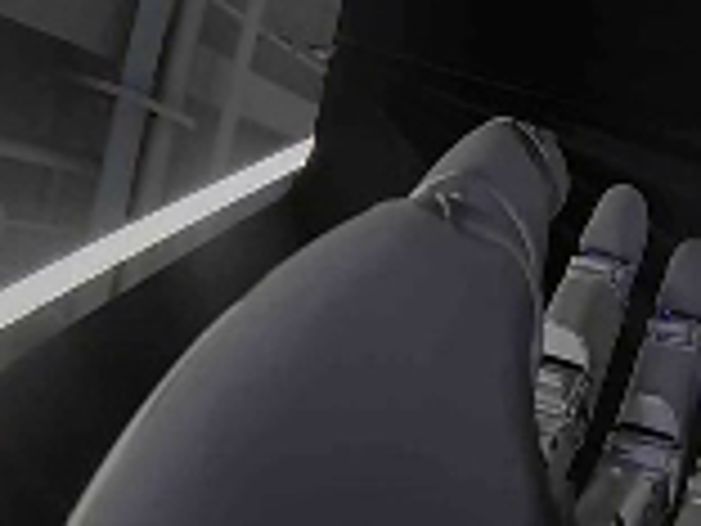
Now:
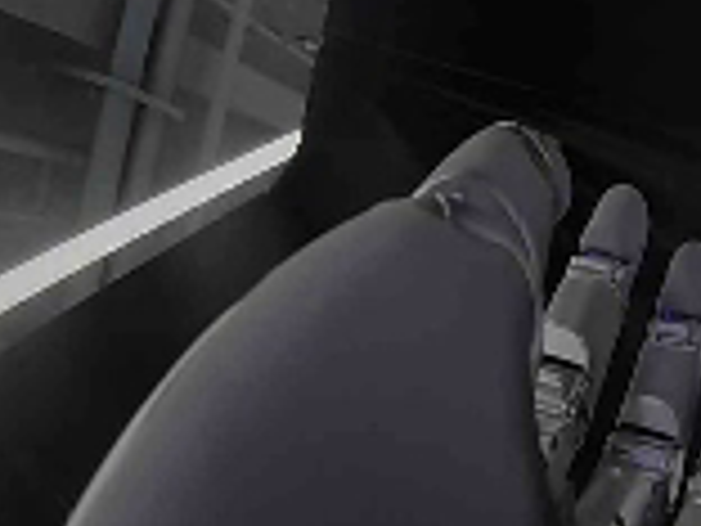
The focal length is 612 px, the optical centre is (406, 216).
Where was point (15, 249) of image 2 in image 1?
[25, 258]
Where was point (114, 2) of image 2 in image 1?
[125, 11]
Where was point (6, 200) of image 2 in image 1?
[16, 208]
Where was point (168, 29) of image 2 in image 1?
[178, 38]
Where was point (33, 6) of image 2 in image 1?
[43, 15]
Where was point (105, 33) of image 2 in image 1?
[116, 43]
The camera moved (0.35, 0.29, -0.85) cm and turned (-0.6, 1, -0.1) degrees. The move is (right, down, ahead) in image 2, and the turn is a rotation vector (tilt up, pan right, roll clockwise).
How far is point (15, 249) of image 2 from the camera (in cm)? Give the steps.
Same point in image 1: (25, 258)
Lens distortion: too large to triangulate
Estimated depth ≈ 229.0 cm
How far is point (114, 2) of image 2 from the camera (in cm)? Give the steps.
Same point in image 1: (125, 11)
Lens distortion: too large to triangulate
Estimated depth ≈ 233.9 cm
